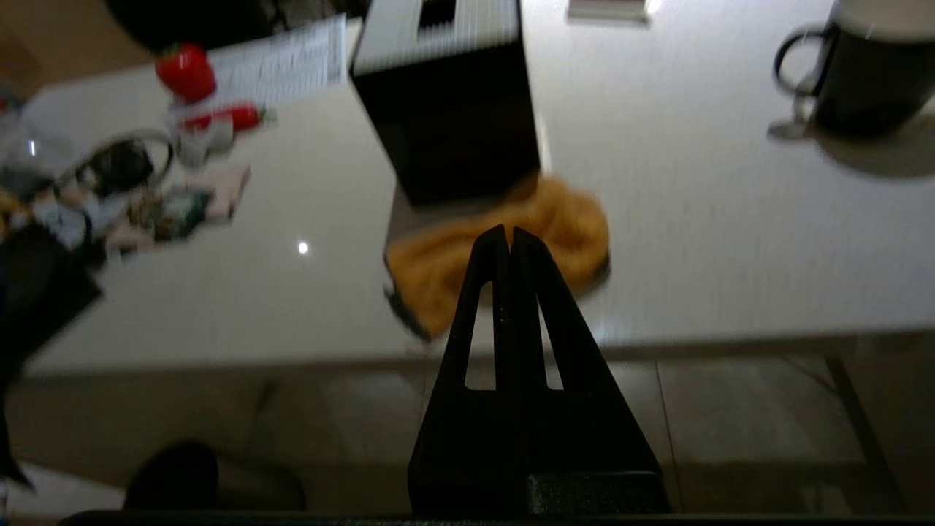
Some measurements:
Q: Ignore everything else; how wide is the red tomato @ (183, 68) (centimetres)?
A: 7.1
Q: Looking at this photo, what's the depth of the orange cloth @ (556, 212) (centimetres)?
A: 39.3
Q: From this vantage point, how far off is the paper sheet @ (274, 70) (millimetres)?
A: 747
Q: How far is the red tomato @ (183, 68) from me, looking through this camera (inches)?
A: 26.7
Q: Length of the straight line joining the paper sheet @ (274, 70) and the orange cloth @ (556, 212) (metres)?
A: 0.585
